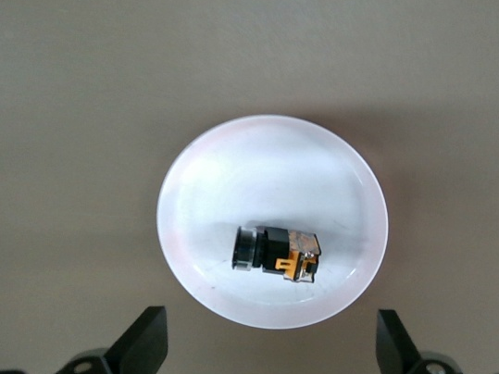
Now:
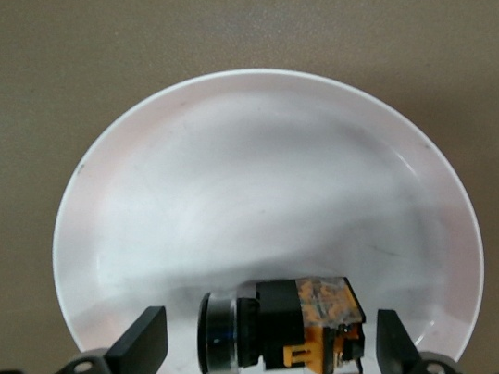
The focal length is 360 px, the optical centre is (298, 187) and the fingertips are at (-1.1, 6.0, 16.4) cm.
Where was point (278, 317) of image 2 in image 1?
[277, 243]
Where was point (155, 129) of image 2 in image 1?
[231, 133]
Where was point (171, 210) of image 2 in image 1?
[227, 177]
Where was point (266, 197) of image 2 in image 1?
[281, 181]
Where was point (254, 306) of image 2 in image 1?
[264, 237]
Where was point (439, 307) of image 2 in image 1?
[361, 261]
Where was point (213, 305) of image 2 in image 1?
[244, 232]
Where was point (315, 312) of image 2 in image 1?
[296, 245]
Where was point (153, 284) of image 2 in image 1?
[205, 217]
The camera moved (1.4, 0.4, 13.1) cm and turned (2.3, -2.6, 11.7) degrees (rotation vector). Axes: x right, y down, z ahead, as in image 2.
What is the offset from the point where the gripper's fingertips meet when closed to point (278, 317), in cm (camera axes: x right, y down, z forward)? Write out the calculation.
Match in image 1: (277, 243)
Lens distortion: small
Corrected for the turn = (277, 243) rotated by (-2.3, 2.6, -11.7) degrees = (306, 259)
Parallax in y = 259 - 317 = -58 px
Pixels from centre = 259 - 187 = 72 px
Depth = (focal length · move down - pixels from centre · move ahead) / parallax = (360 · 0.4 - 72 · 13.1) / (-58) = (144 - 943.2) / (-58) = -799.2 / (-58) = 13.8 cm
Right of the camera = (x - centre x) · depth / focal length = (278 - 298) · 13.8 / 360 = -0.8 cm
Down from the camera = (y - centre y) · depth / focal length = (317 - 187) · 13.8 / 360 = 5.0 cm
Offset = (right, down, depth) - fingertips = (-0.8, 5.0, 13.8) - (-1.1, 6.0, 16.4) = (0.3, -1.0, -2.6) cm
Between the fingers? maybe
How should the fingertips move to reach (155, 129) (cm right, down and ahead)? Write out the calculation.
Match in image 1: (231, 133)
Lens distortion: small
Corrected for the turn = (231, 133) rotated by (-2.3, 2.6, -11.7) degrees = (240, 161)
Parallax in x = 240 - 155 = 85 px
Pixels from centre = 240 - 298 = -58 px
Depth = (focal length · move right - pixels from centre · move ahead) / parallax = (360 · 1.4 - (-58) · 13.1) / 85 = (504 - (-759.8)) / 85 = 1263.8 / 85 = 14.9 cm
Right of the camera = (x - centre x) · depth / focal length = (155 - 298) · 14.9 / 360 = -5.9 cm
Down from the camera = (y - centre y) · depth / focal length = (129 - 187) · 14.9 / 360 = -2.4 cm
Offset = (right, down, depth) - fingertips = (-5.9, -2.4, 14.9) - (-1.1, 6.0, 16.4) = (-4.8, -8.4, -1.5) cm
Between the fingers? no
